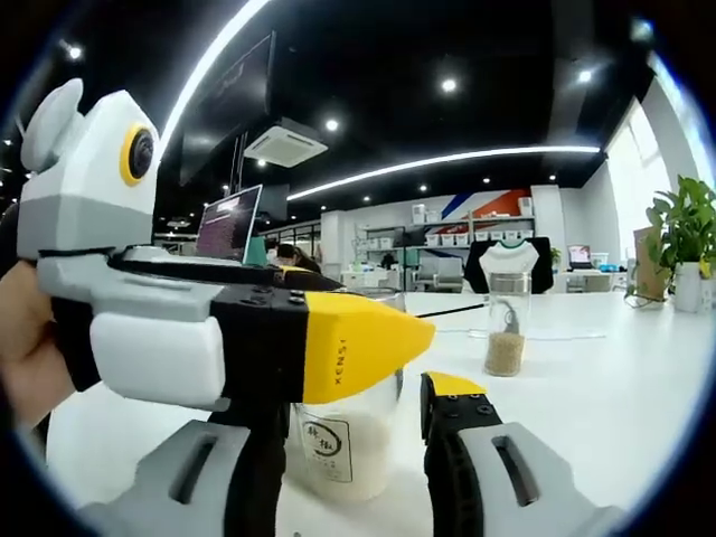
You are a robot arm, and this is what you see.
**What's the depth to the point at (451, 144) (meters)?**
About 3.371 m

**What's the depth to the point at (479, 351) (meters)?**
About 0.304 m

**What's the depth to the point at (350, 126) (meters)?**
About 2.980 m

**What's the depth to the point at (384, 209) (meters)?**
About 5.547 m

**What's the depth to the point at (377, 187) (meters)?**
About 5.361 m

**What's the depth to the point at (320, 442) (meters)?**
About 0.080 m

